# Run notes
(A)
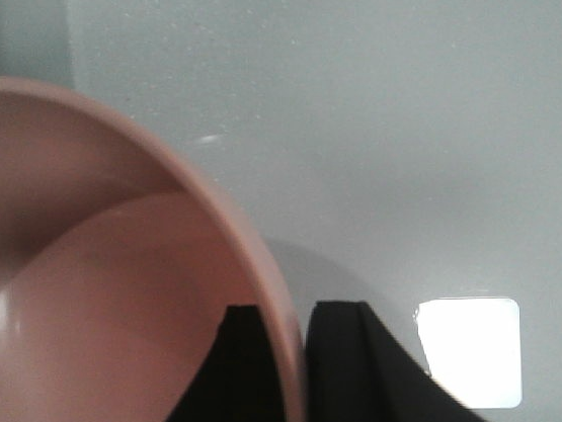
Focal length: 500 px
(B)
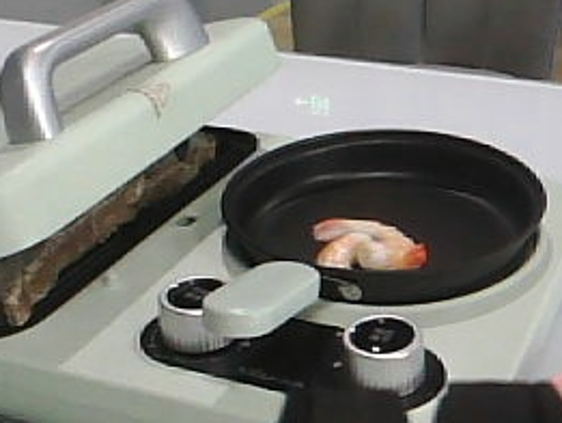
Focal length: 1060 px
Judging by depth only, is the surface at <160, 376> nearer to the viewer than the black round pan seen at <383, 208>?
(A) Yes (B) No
A
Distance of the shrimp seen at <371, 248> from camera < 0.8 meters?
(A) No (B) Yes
B
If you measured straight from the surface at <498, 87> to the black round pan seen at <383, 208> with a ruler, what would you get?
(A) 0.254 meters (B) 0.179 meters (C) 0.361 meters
C
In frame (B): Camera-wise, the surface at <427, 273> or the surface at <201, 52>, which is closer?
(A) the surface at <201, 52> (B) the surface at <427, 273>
B
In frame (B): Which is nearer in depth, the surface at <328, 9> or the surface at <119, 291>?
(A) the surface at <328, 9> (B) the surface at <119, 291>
B
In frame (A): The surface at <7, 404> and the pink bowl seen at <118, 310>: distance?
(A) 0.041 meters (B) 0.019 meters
A
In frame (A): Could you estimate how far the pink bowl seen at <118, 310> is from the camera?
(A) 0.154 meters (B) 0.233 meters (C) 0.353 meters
A
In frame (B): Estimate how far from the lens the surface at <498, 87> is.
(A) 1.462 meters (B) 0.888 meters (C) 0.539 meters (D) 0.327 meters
B
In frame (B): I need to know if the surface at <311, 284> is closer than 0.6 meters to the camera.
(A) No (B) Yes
B
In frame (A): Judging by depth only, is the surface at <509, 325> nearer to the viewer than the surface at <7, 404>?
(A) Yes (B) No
B
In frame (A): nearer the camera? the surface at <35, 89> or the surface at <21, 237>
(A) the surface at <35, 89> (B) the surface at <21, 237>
B
